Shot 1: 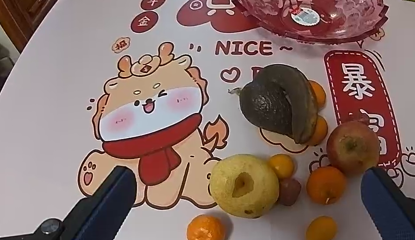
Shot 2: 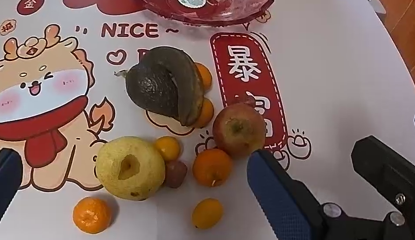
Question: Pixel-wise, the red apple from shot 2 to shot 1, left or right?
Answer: Right

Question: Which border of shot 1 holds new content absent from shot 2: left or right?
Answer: Left

